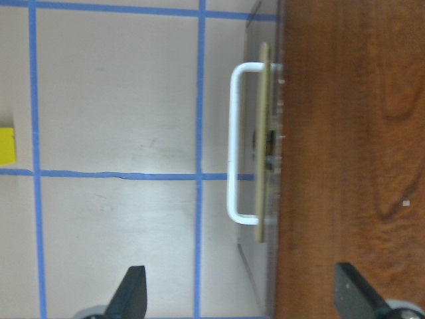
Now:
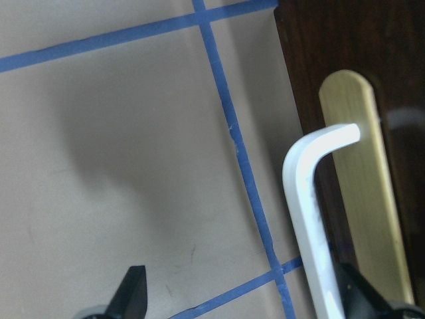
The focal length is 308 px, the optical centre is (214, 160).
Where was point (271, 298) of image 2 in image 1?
[190, 190]
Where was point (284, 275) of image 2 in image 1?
[203, 180]
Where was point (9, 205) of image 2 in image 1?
[71, 78]
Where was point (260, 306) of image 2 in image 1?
[182, 192]
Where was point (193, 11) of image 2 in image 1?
[197, 9]
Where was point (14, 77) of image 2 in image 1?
[95, 16]
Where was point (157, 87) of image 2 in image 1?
[164, 44]
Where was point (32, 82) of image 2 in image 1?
[102, 21]
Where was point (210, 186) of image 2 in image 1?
[175, 109]
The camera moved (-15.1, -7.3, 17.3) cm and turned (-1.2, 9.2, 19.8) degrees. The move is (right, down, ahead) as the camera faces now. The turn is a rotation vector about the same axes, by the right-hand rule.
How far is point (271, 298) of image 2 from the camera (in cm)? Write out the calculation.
Same point in image 1: (190, 190)
Lens distortion: small
With the camera's turn undone = (190, 190) rotated by (1.2, -9.2, -19.8) degrees = (151, 199)
Parallax in x = 151 - 271 = -120 px
Pixels from centre = 151 - 214 = -63 px
Depth = (focal length * move right - pixels from centre * move ahead) / parallax = (308 * (-15.1) - (-63) * 17.3) / (-120) = (-4650.8 - (-1089.9)) / (-120) = -3560.9 / (-120) = 29.7 cm
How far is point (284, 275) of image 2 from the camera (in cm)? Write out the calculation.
Same point in image 1: (203, 180)
Lens distortion: small
With the camera's turn undone = (203, 180) rotated by (1.2, -9.2, -19.8) degrees = (160, 185)
Parallax in x = 160 - 284 = -124 px
Pixels from centre = 160 - 214 = -54 px
Depth = (focal length * move right - pixels from centre * move ahead) / parallax = (308 * (-15.1) - (-54) * 17.3) / (-124) = (-4650.8 - (-934.2)) / (-124) = -3716.6 / (-124) = 30.0 cm
